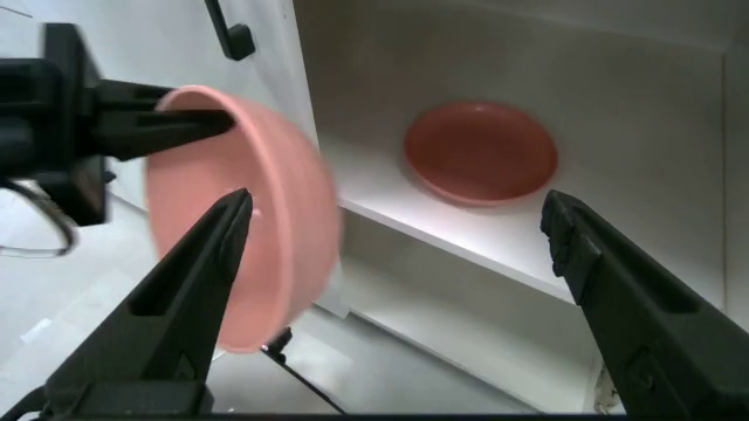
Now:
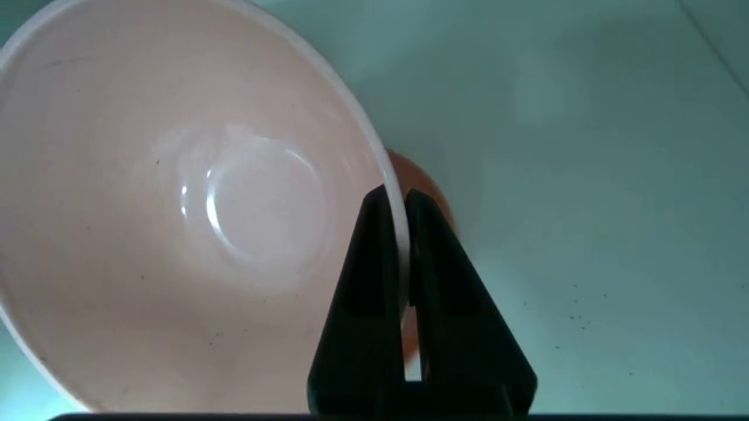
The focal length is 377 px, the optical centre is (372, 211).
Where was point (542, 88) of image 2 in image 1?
[617, 118]
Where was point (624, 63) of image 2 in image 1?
[662, 120]
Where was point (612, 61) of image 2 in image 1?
[657, 117]
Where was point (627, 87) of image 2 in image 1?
[658, 132]
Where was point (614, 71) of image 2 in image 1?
[656, 123]
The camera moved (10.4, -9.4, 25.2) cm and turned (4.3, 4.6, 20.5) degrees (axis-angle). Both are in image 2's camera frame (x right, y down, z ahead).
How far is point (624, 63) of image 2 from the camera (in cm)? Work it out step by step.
Same point in image 1: (662, 120)
Lens distortion: too large to triangulate
Estimated depth ≈ 22.0 cm
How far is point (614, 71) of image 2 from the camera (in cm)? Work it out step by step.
Same point in image 1: (656, 123)
Lens distortion: small
Corrected for the turn = (656, 123) rotated by (-4.3, -4.6, -20.5) degrees = (567, 74)
Shift in x = 567 - 614 = -47 px
Pixels from centre = 567 - 372 = 195 px
Depth = (focal length * move right - pixels from centre * move ahead) / shift = (377 * 10.4 - 195 * 25.2) / (-47) = (3920.8 - 4914) / (-47) = -993.2 / (-47) = 21.1 cm
